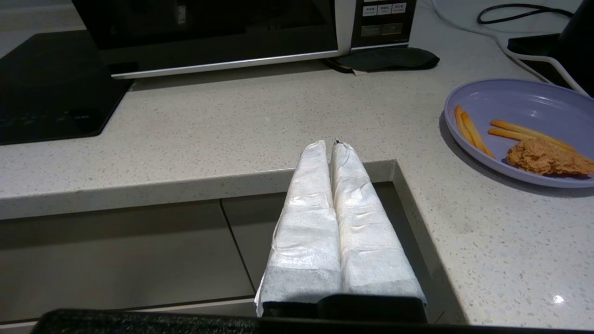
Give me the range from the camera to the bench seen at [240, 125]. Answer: 41.4 cm or so.
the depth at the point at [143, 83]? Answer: Depth: 52.1 cm.
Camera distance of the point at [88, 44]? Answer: The point at [88, 44] sits about 65.3 cm away.
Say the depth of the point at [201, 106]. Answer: Looks like 45.5 cm.
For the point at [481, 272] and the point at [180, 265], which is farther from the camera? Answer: I think the point at [180, 265].
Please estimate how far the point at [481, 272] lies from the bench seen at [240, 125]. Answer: About 32.3 cm, straight-line.
